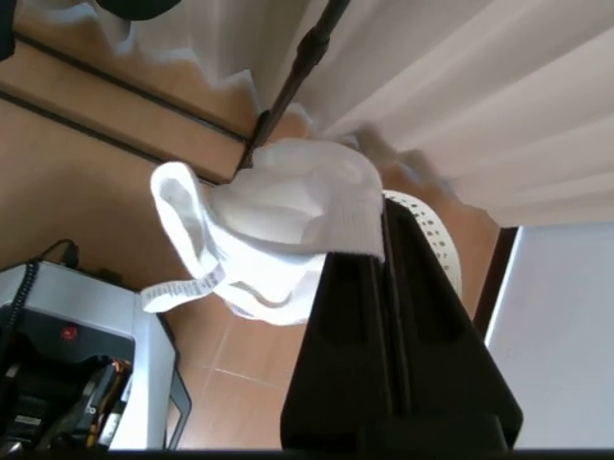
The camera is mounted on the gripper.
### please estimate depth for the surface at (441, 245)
approx. 117.2 centimetres

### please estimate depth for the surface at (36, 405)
approx. 91.0 centimetres

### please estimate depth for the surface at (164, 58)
approx. 127.8 centimetres

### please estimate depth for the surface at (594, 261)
approx. 112.5 centimetres

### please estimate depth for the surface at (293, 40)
approx. 88.2 centimetres

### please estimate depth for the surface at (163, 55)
approx. 126.6 centimetres

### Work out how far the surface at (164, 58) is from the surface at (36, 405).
approx. 96.3 centimetres

